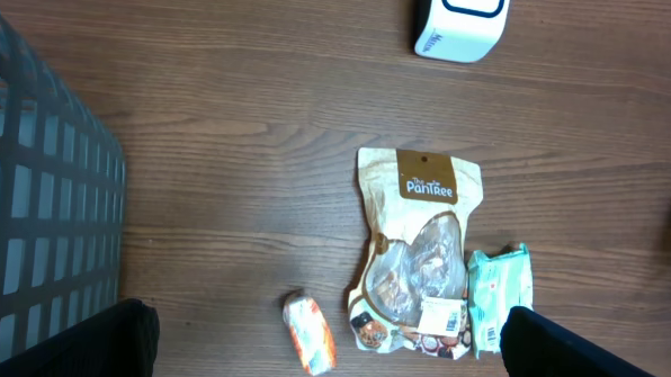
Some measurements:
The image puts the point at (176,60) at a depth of 40.6 centimetres.
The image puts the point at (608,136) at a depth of 49.3 centimetres.
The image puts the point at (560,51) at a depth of 49.5 centimetres.
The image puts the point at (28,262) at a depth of 18.2 centimetres.
